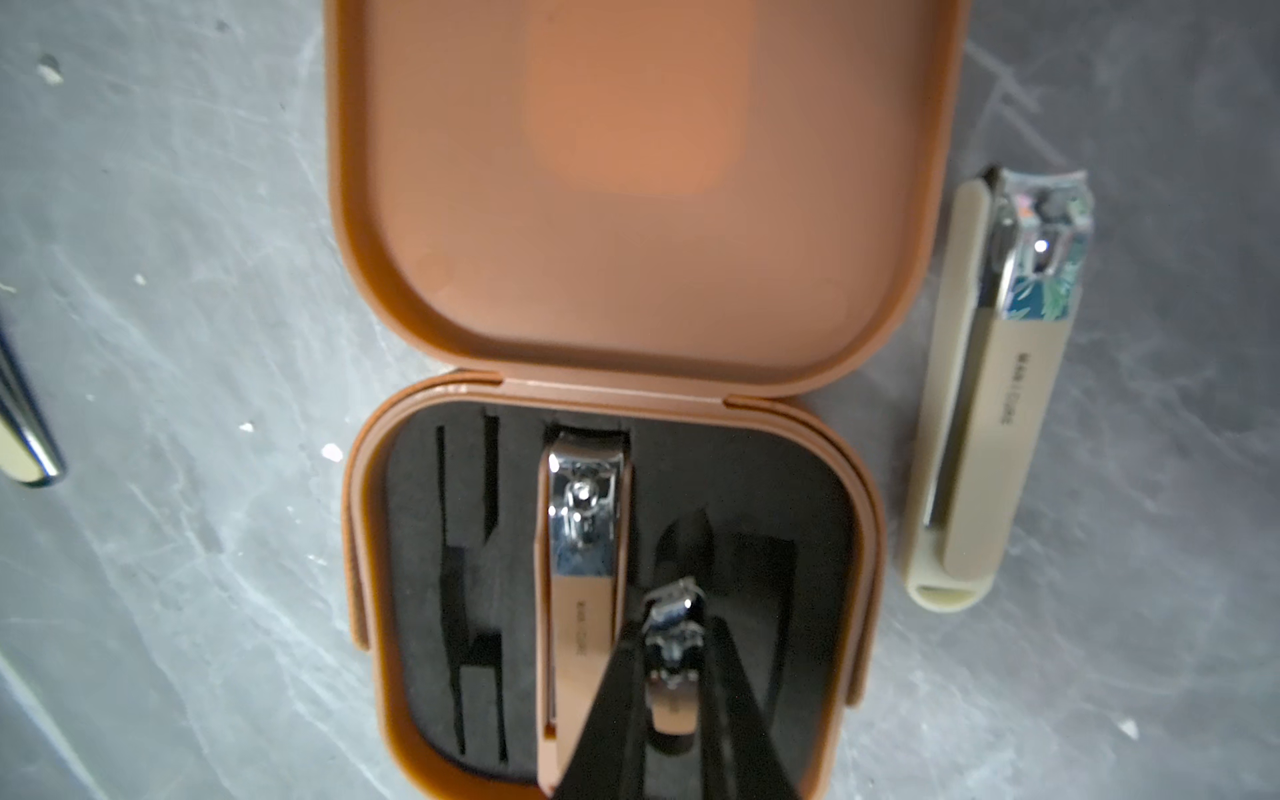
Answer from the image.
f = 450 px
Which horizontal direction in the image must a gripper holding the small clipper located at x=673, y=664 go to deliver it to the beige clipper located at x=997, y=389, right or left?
Right
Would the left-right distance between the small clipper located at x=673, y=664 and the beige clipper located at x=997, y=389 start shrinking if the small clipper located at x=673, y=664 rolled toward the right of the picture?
Yes
